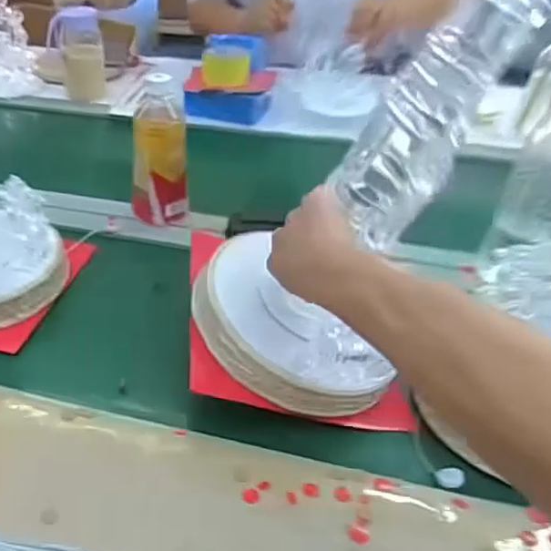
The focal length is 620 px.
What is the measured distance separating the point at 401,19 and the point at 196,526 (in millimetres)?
889

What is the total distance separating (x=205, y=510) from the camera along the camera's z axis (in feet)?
1.581

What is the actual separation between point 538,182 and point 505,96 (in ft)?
1.624

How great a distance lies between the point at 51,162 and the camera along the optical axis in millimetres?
1304

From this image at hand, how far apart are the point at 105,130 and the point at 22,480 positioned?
1003 mm

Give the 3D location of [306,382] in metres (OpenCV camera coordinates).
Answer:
(0.024, 0.096, 0.548)

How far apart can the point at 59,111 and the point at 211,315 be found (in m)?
0.773

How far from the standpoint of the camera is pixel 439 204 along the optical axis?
94.1cm

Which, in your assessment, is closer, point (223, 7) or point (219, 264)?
point (219, 264)

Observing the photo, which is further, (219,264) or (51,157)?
(51,157)

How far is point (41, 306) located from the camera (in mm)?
670

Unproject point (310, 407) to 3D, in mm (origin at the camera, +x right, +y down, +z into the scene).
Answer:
(28, 119, 556)

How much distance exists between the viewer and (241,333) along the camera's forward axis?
0.567 metres

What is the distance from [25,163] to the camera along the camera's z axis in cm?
128.0

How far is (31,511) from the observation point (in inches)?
17.79

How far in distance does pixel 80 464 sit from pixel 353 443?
0.847 ft

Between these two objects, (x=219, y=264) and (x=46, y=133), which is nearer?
(x=219, y=264)

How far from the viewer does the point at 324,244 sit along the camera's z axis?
1.491 feet

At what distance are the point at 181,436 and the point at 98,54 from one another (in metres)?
0.892

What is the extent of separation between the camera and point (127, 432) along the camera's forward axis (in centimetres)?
53.6

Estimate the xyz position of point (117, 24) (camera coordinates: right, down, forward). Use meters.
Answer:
(-0.475, -0.730, 1.847)
